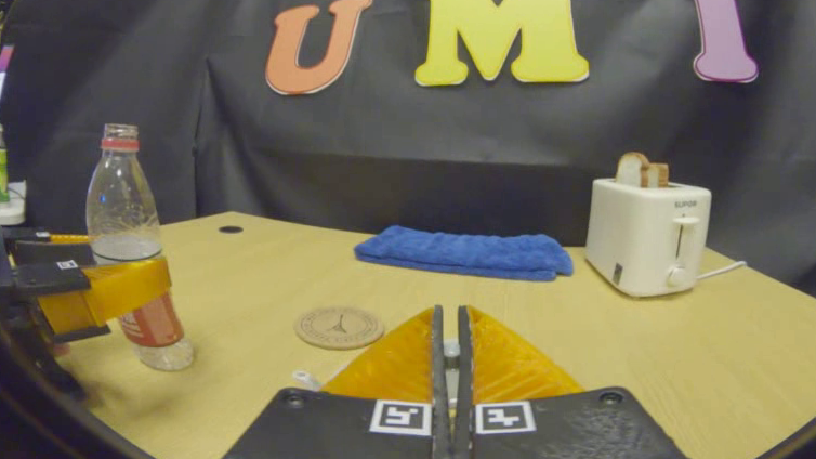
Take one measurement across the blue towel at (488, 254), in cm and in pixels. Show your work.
True size ≈ 36.9 cm
Endpoints: (356, 246), (570, 260)
Size in pixels = √((570 - 356)² + (260 - 246)²) = 214 px
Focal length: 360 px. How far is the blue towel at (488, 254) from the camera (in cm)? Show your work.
Depth = focal length · true size / size in pixels = 360 · 36.9 / 214 = 62.1 cm
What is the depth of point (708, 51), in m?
0.52
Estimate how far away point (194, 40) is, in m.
0.86
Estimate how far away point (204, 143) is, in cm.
95.8
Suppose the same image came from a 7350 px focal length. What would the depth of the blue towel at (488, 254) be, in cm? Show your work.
Depth = focal length · true size / size in pixels = 7350 · 36.9 / 214 = 1267.4 cm
